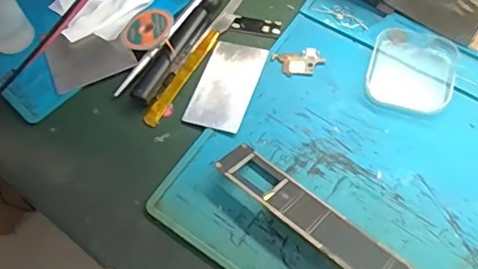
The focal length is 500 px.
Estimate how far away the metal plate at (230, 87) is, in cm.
40.7
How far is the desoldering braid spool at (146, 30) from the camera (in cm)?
42.1
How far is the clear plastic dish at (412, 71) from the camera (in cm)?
39.2
